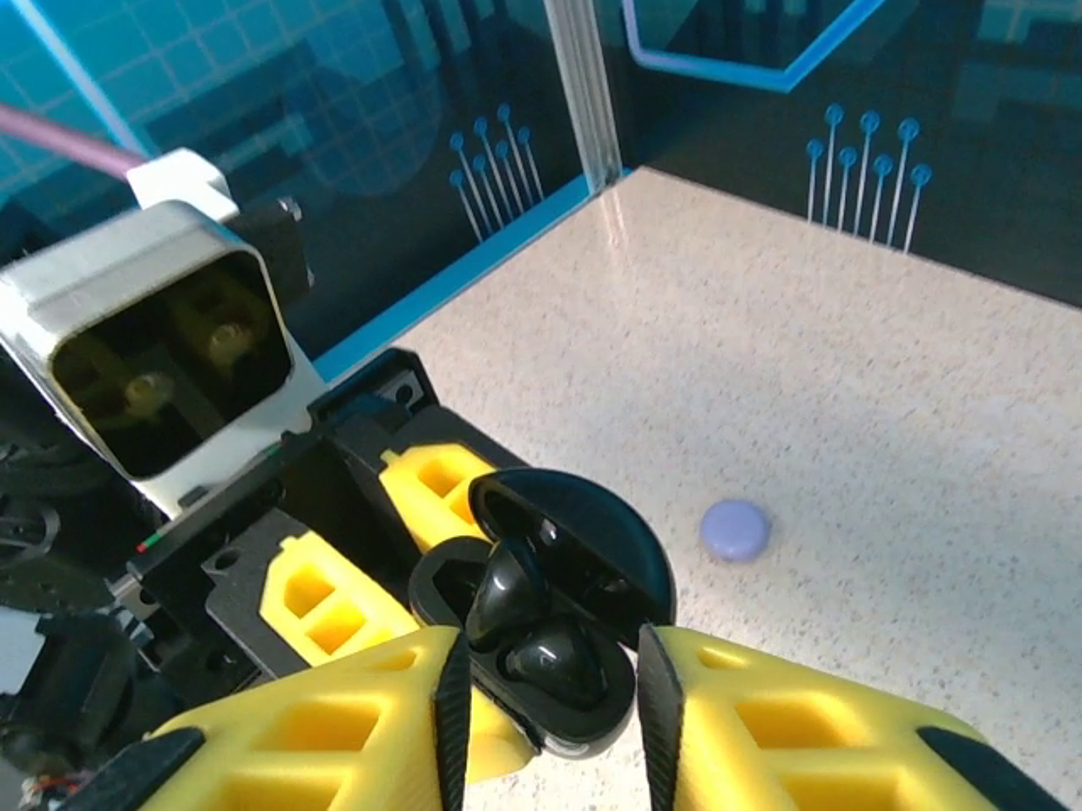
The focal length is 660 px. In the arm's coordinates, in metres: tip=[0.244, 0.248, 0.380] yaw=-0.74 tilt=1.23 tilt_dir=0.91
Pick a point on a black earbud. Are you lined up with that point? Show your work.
Black earbud: pixel (504, 595)
Spot straight below the gripper: (586, 716)
Error right in the picture ≈ -0.011 m
Error up in the picture ≈ 0.016 m
Picture right, in the arm's axes = (cos(yaw), sin(yaw)) = (cos(-0.74), sin(-0.74)) = (0.738, -0.674)
Picture up, in the arm's axes = (-sin(yaw), cos(yaw)) = (0.674, 0.738)
Move = error right · picture right + error up · picture up = -0.011 · (0.738, -0.674) + 0.016 · (0.674, 0.738) = (0.003, 0.019) m
Target = tip + move = (0.244, 0.248) + (0.003, 0.019) = (0.247, 0.267) m
Length of the move = √(0.003² + 0.019²) = 0.019 m
Lined up (within 0.02 m)? 0.019 < 0.02, so yes
